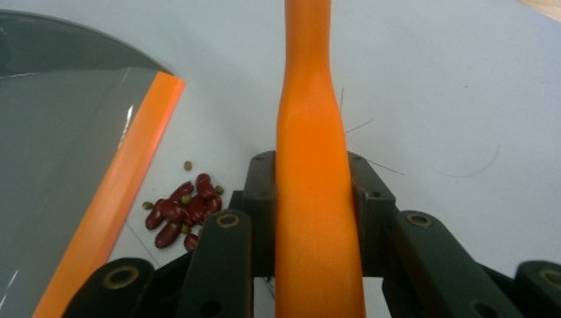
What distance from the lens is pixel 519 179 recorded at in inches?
6.09

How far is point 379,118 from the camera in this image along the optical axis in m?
0.170

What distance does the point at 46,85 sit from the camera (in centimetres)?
18.0

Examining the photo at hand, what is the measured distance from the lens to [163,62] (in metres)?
0.188

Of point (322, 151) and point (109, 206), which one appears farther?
point (109, 206)

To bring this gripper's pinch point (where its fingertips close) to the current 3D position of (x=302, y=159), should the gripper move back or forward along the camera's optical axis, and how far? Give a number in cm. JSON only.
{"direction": "back", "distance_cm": 2.3}

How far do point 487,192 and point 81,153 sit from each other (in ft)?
0.731

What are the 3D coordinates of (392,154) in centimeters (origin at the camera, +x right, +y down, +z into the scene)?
(6.3, -0.2, 16.1)

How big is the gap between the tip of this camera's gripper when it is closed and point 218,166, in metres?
0.062

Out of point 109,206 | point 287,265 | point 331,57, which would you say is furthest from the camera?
point 331,57

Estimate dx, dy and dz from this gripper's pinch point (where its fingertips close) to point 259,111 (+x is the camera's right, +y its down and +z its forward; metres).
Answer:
(-0.021, -0.034, 0.060)

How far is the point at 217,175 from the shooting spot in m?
0.155

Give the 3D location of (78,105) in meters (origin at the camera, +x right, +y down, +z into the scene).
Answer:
(-0.123, -0.032, 0.174)

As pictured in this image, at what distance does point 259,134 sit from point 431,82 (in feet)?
0.375

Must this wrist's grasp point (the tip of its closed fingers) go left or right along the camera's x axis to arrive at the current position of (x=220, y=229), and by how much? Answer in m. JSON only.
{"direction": "left", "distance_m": 0.023}

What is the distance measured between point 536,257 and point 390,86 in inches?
4.55

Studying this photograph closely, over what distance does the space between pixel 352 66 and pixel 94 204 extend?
170mm

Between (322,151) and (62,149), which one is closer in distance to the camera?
(322,151)

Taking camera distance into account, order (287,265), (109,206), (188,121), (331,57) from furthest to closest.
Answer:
(331,57)
(188,121)
(109,206)
(287,265)

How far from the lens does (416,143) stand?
16.4 centimetres

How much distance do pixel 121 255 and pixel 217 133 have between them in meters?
0.079

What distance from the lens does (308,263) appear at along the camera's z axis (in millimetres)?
72

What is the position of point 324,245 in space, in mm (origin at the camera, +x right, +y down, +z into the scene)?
(12, 23, 74)

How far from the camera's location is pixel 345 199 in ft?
0.270

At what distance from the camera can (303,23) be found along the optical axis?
0.330 feet

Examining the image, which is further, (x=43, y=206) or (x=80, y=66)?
(x=80, y=66)

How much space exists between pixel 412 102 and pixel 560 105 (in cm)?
9.0
